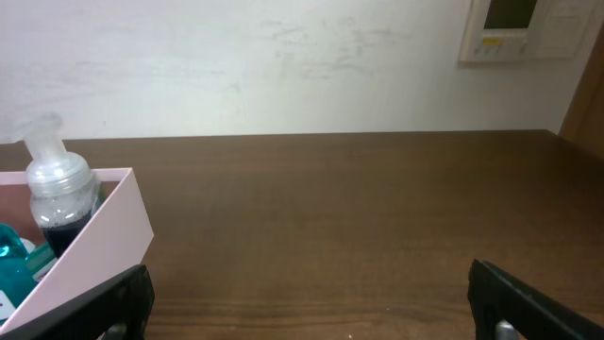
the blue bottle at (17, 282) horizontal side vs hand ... Left.
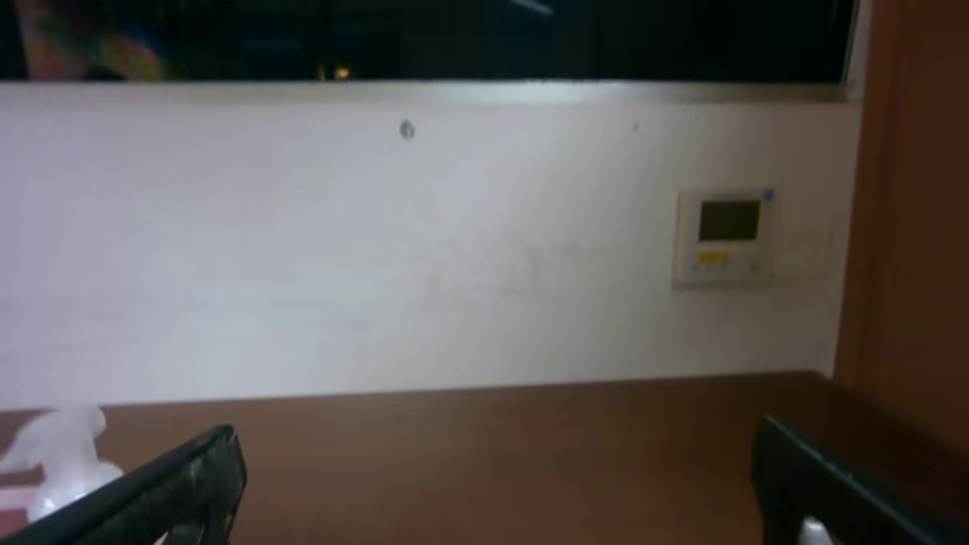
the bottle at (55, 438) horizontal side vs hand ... Left.
